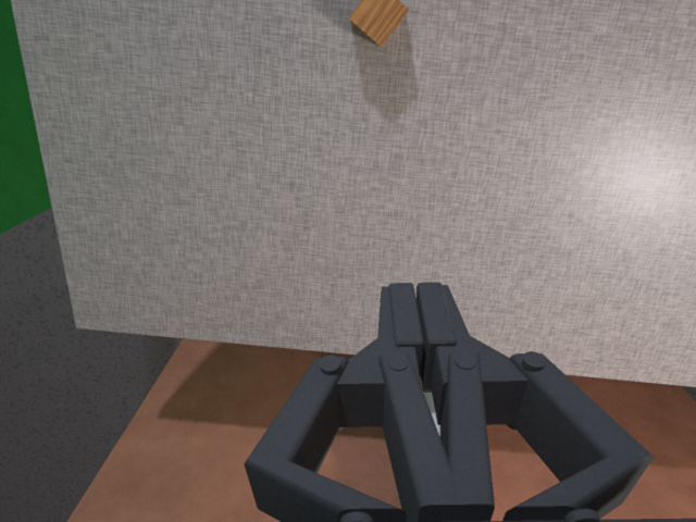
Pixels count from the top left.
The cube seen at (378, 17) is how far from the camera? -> 30.8 centimetres
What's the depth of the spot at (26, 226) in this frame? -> 132.4 centimetres
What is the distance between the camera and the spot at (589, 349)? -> 44.6 centimetres
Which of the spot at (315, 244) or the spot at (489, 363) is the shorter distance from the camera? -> The spot at (489, 363)
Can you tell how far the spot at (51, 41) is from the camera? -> 35.0 centimetres
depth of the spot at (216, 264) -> 42.4 centimetres
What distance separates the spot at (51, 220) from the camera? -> 131.2 centimetres
